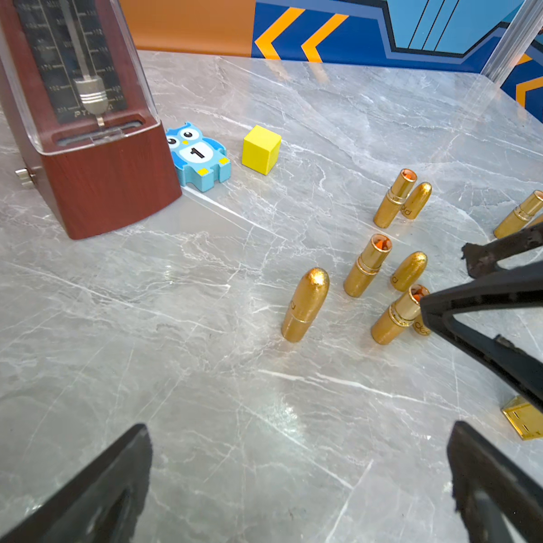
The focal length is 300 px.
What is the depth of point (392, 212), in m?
0.302
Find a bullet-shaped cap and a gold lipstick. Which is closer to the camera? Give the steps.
Bullet-shaped cap: pixel (412, 266), depth ≈ 25.7 cm
Gold lipstick: pixel (367, 266), depth ≈ 23.1 cm
Depths: 23.1 < 25.7
Closer to the camera: gold lipstick
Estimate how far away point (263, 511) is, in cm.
16.8
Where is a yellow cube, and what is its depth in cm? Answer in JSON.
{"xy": [261, 148], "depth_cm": 29.9}
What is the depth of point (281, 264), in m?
0.263
